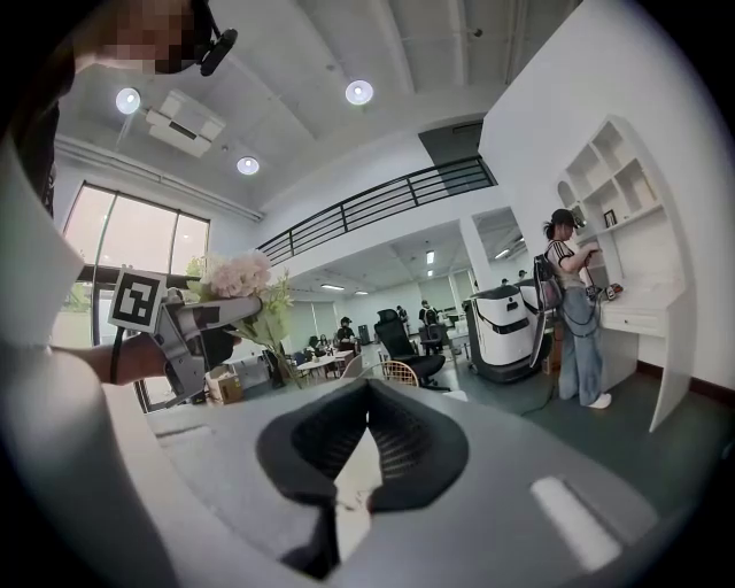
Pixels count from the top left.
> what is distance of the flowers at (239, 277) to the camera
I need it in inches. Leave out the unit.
7.5
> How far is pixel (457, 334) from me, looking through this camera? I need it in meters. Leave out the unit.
2.664
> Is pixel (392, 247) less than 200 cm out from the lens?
no
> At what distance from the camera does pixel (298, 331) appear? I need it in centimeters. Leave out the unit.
586.0
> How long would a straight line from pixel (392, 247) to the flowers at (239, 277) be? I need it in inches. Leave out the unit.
155.7
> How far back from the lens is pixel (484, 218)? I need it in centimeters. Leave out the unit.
304.2
